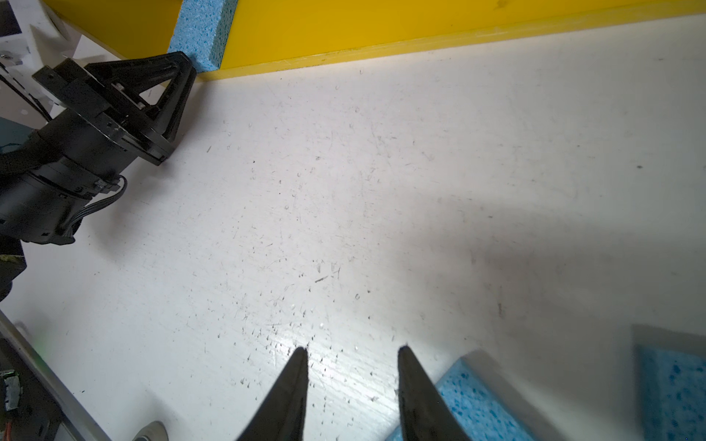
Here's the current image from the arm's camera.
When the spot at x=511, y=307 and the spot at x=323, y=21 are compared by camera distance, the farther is the spot at x=323, y=21.
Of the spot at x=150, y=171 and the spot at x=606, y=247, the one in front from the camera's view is the spot at x=606, y=247.
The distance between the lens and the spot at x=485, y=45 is 0.18 metres.
